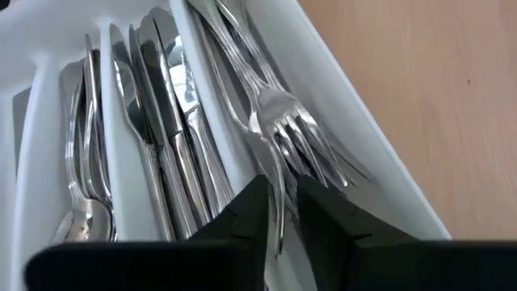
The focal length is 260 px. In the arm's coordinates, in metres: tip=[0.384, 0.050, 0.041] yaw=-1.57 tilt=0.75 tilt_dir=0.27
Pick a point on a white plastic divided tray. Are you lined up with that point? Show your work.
White plastic divided tray: pixel (45, 25)
Where the gripper would land if lowered vertically: (285, 191)
Error right in the picture: about -0.177 m
Error up in the picture: about 0.131 m
Picture right, in the arm's axes = (cos(yaw), sin(yaw)) = (cos(-1.57), sin(-1.57)) = (0.001, -1.000)
Picture up, in the arm's axes = (-sin(yaw), cos(yaw)) = (1.000, 0.001)
Move = error right * picture right + error up * picture up = -0.177 * (0.001, -1.000) + 0.131 * (1.000, 0.001) = (0.131, 0.177) m
Goal = tip + move = (0.384, 0.050) + (0.131, 0.177) = (0.515, 0.227) m
Distance to move = sqrt(0.131^2 + 0.177^2) = 0.220 m
Lined up (within 0.02 m)? 0.220 >= 0.02, so no
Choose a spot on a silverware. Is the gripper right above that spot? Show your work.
Silverware: pixel (220, 194)
Where the gripper would land if lowered vertically: (285, 191)
Error right in the picture: about -0.036 m
Error up in the picture: about 0.003 m
Picture right, in the arm's axes = (cos(yaw), sin(yaw)) = (cos(-1.57), sin(-1.57)) = (0.001, -1.000)
Picture up, in the arm's axes = (-sin(yaw), cos(yaw)) = (1.000, 0.001)
Move = error right * picture right + error up * picture up = -0.036 * (0.001, -1.000) + 0.003 * (1.000, 0.001) = (0.003, 0.036) m
Goal = tip + move = (0.384, 0.050) + (0.003, 0.036) = (0.387, 0.086) m
Distance to move = sqrt(0.003^2 + 0.036^2) = 0.036 m
Lined up (within 0.02 m)? 0.036 >= 0.02, so no
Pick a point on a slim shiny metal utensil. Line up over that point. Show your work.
Slim shiny metal utensil: pixel (123, 67)
Where the gripper would land if lowered vertically: (285, 191)
Error right in the picture: about -0.117 m
Error up in the picture: about 0.097 m
Picture right, in the arm's axes = (cos(yaw), sin(yaw)) = (cos(-1.57), sin(-1.57)) = (0.001, -1.000)
Picture up, in the arm's axes = (-sin(yaw), cos(yaw)) = (1.000, 0.001)
Move = error right * picture right + error up * picture up = -0.117 * (0.001, -1.000) + 0.097 * (1.000, 0.001) = (0.097, 0.117) m
Goal = tip + move = (0.384, 0.050) + (0.097, 0.117) = (0.481, 0.167) m
Distance to move = sqrt(0.097^2 + 0.117^2) = 0.152 m
Lined up before the move (within 0.02 m)? 0.152 >= 0.02, so no
